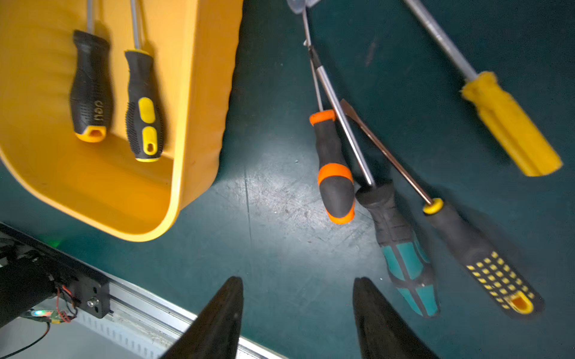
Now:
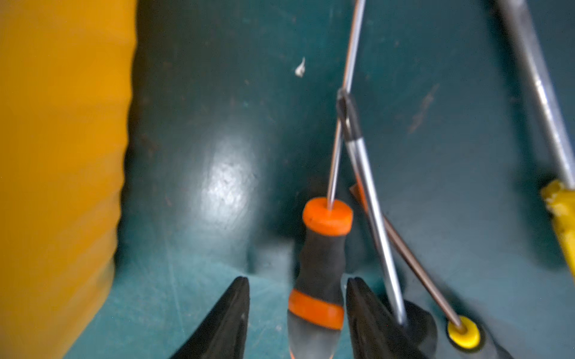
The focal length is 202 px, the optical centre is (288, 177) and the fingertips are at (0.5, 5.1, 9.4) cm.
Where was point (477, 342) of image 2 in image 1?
[439, 208]
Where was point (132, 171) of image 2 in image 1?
[231, 106]
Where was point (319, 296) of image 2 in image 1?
[327, 160]
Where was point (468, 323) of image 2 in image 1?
[436, 200]
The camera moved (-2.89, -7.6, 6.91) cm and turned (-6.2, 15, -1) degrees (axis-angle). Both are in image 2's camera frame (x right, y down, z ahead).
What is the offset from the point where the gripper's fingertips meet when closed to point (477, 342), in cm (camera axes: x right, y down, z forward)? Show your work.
In image 1: (439, 208)
Lens distortion: small
With the camera's turn undone = (439, 208) rotated by (6.2, -15, 1) degrees = (367, 185)
Parallax in y = 185 - 342 = -157 px
Pixels from centre = 185 - 177 = 8 px
Depth = (focal length * move down - pixels from centre * move ahead) / parallax = (202 * (-7.6) - 8 * 6.91) / (-157) = (-1535.2 - 55.28) / (-157) = -1590.48 / (-157) = 10.1 cm
Right of the camera: about 9.5 cm
Down from the camera: about 7.8 cm
Offset = (right, down, depth) - fingertips = (9.5, 7.8, 10.1) - (0.5, 5.1, 9.4) = (9.0, 2.7, 0.7) cm
Is that point where the fingertips would close? no
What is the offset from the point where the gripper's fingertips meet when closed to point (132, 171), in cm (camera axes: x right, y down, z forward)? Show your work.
In image 1: (231, 106)
Lens distortion: small, but non-square pixels can throw off triangulation
Estimated depth: about 8.6 cm
Right of the camera = (x - centre x) * depth / focal length = (132 - 288) * 8.6 / 202 = -6.6 cm
Down from the camera = (y - centre y) * depth / focal length = (171 - 177) * 8.6 / 202 = -0.3 cm
Offset = (right, down, depth) - fingertips = (-6.6, -0.3, 8.6) - (0.5, 5.1, 9.4) = (-7.1, -5.4, -0.8) cm
Is that point where the fingertips would close? no
